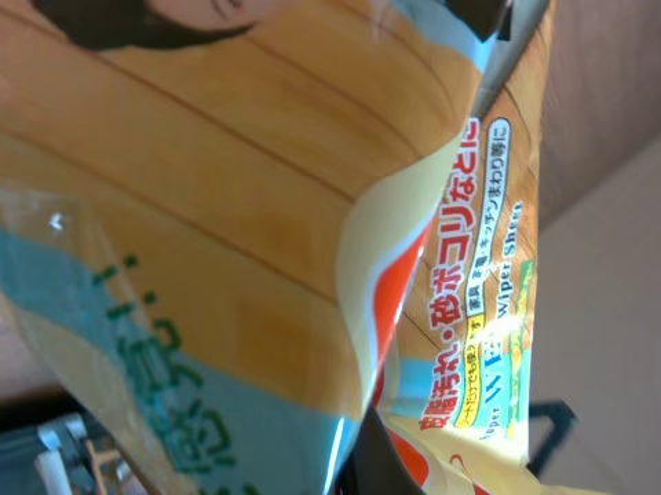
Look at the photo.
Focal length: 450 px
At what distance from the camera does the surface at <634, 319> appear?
69.9 cm.
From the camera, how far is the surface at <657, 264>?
68.6 cm.
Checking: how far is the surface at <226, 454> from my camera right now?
6.1 cm.
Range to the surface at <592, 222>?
73.4 cm.
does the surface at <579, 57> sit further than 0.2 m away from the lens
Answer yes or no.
Yes.
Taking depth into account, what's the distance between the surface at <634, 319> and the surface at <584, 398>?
15.0 cm.
